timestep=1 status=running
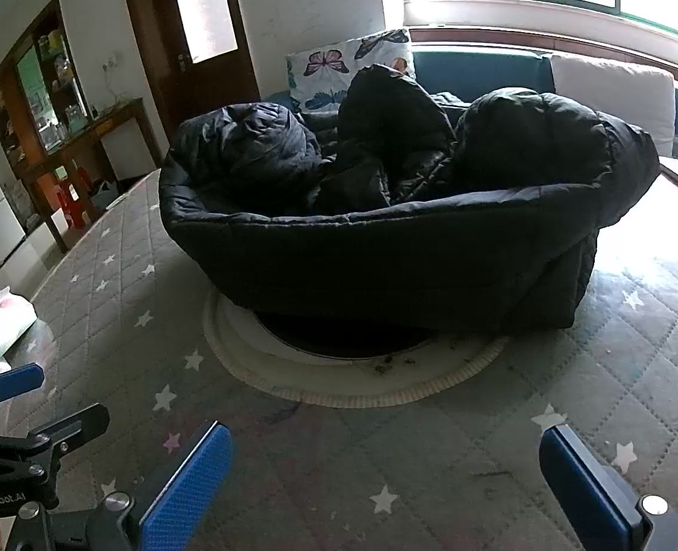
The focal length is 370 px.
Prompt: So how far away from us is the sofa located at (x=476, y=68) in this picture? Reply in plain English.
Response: The scene depth at the sofa located at (x=476, y=68) is 54.7 in.

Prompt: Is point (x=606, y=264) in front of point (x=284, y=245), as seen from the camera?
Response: nope

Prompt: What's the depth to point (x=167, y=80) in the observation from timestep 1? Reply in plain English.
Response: Point (x=167, y=80) in the observation from timestep 1 sits 68.0 in from the camera.

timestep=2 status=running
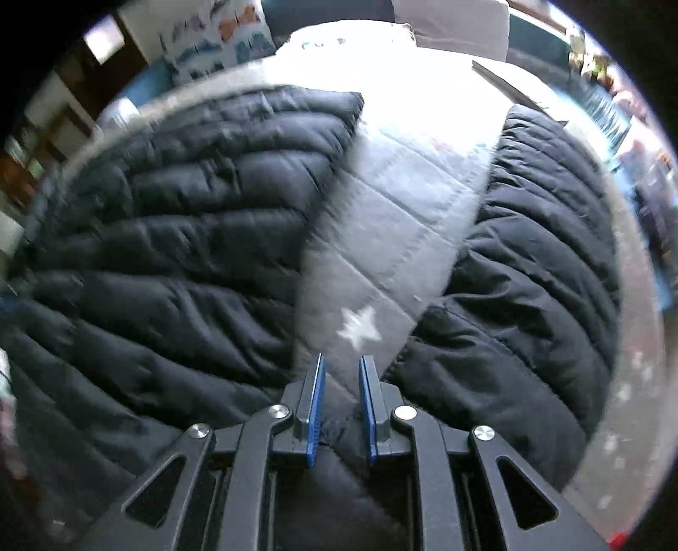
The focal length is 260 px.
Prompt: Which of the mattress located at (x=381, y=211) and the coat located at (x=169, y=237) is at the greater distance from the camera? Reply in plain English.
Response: Looking at the mattress located at (x=381, y=211) and the coat located at (x=169, y=237), the one further back is the mattress.

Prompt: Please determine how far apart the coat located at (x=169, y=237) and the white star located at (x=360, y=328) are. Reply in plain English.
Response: The real-world distance between the coat located at (x=169, y=237) and the white star located at (x=360, y=328) is approximately 4.9 in.

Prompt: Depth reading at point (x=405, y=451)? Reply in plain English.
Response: The distance between the camera and point (x=405, y=451) comes out to 2.4 in.

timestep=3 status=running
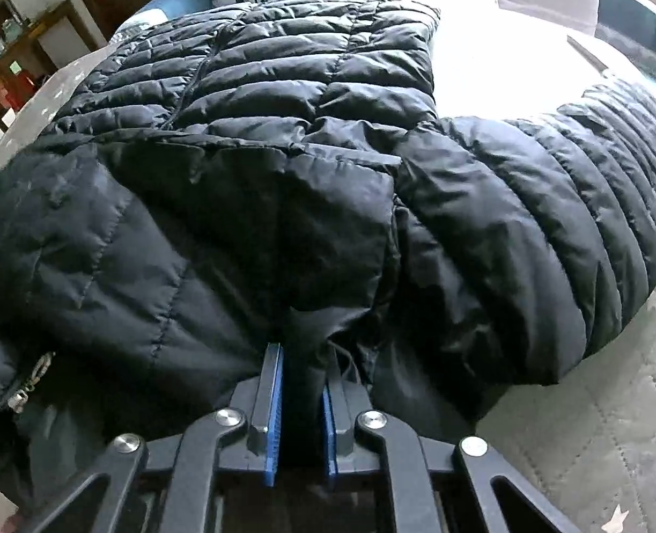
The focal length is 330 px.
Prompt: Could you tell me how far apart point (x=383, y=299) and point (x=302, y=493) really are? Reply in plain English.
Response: Taking depth into account, point (x=383, y=299) and point (x=302, y=493) are 3.3 in apart.

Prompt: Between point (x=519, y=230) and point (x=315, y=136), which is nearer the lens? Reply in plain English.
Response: Of point (x=315, y=136) and point (x=519, y=230), the camera is closer to point (x=519, y=230).

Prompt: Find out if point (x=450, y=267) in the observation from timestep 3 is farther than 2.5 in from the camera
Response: yep

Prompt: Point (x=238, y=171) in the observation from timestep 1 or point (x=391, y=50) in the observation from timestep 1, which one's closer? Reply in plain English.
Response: Between point (x=391, y=50) in the observation from timestep 1 and point (x=238, y=171) in the observation from timestep 1, the lens is nearest to point (x=238, y=171) in the observation from timestep 1.

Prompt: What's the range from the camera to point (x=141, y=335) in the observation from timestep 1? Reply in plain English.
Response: Point (x=141, y=335) in the observation from timestep 1 has a depth from the camera of 11.6 in.

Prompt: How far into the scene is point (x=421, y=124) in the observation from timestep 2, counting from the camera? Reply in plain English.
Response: Measured from the camera, point (x=421, y=124) in the observation from timestep 2 is 7.2 in away.

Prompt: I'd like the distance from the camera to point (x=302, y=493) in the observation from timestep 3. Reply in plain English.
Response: Relative to the camera, point (x=302, y=493) in the observation from timestep 3 sits at a depth of 4.3 in.

